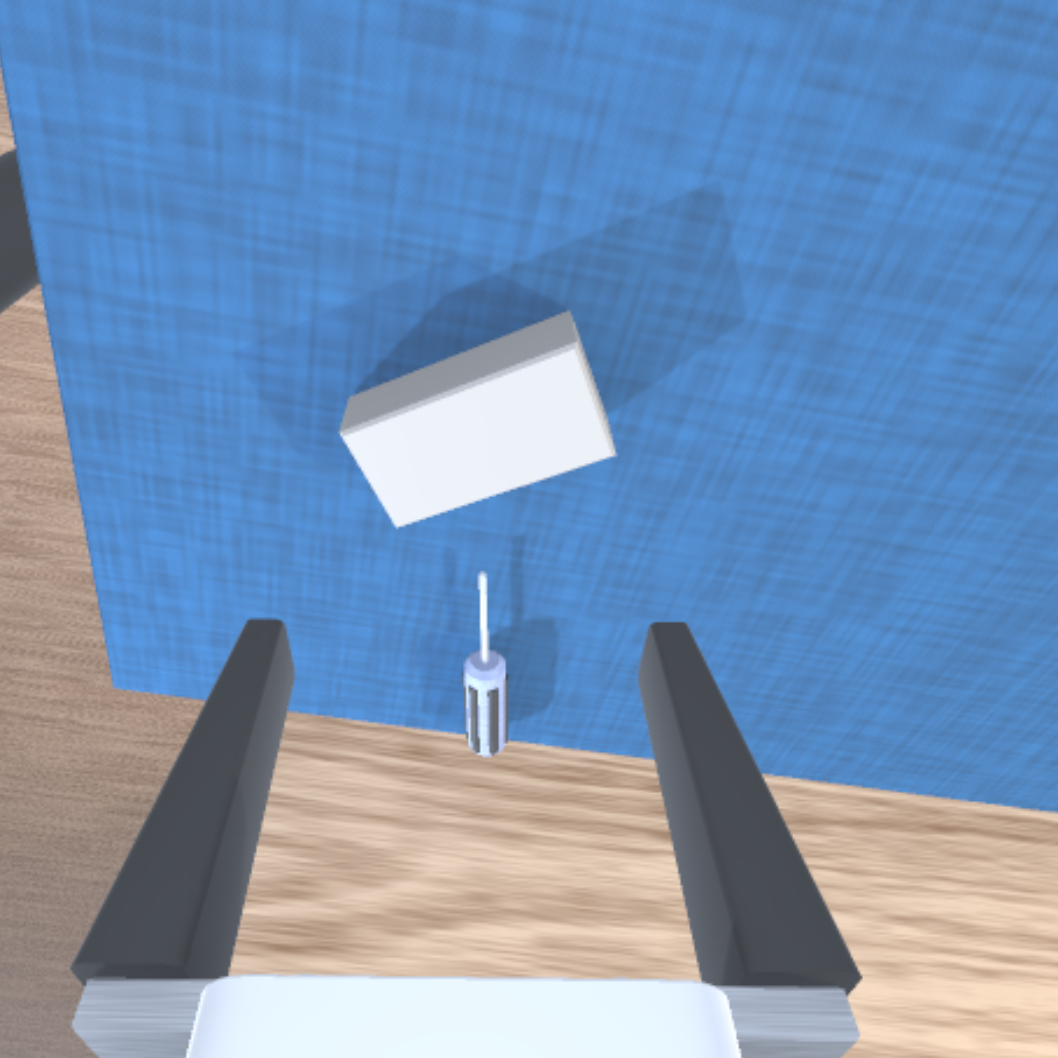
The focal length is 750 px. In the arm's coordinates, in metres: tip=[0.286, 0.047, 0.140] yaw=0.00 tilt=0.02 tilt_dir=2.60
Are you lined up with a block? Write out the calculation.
Block: at (478, 422)
Spot straight below the gripper: (475, 343)
Gap right in the picture ≈ 0.002 m
Gap up in the picture ≈ -0.015 m
Picture right, in the arm's axes = (cos(yaw), sin(yaw)) = (cos(0.00), sin(0.00)) = (1.000, 0.000)
Picture up, in the arm's axes = (-sin(yaw), cos(yaw)) = (0.000, 1.000)
Move = gap right * picture right + gap up * picture up = 0.002 * (1.000, 0.000) + (-0.015) * (0.000, 1.000) = (0.002, -0.015) m
Goal = tip + move = (0.286, 0.047) + (0.002, -0.015) = (0.288, 0.032) m
Length of the move = sqrt(0.002^2 + (-0.015)^2) = 0.015 m
Lined up (within 0.02 m)? 0.015 < 0.02, so yes
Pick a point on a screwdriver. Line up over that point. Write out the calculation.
Screwdriver: at (485, 690)
Spot straight below the gripper: (475, 343)
Gap right in the picture ≈ 0.007 m
Gap up in the picture ≈ -0.157 m
Picture right, in the arm's axes = (cos(yaw), sin(yaw)) = (cos(0.00), sin(0.00)) = (1.000, 0.000)
Picture up, in the arm's axes = (-sin(yaw), cos(yaw)) = (0.000, 1.000)
Move = gap right * picture right + gap up * picture up = 0.007 * (1.000, 0.000) + (-0.157) * (0.000, 1.000) = (0.007, -0.157) m
Goal = tip + move = (0.286, 0.047) + (0.007, -0.157) = (0.293, -0.110) m
Length of the move = sqrt(0.007^2 + (-0.157)^2) = 0.157 m
Already lined up (within 0.02 m)? 0.157 >= 0.02, so no
